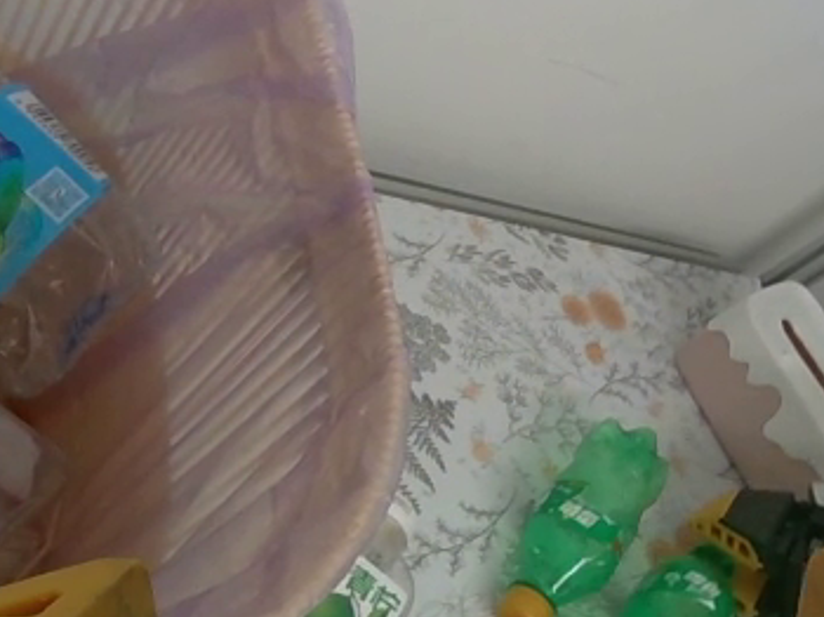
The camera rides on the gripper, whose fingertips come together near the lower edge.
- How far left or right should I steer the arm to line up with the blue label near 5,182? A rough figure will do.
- About 12 cm to the left.
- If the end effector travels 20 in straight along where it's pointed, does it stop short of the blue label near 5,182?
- No
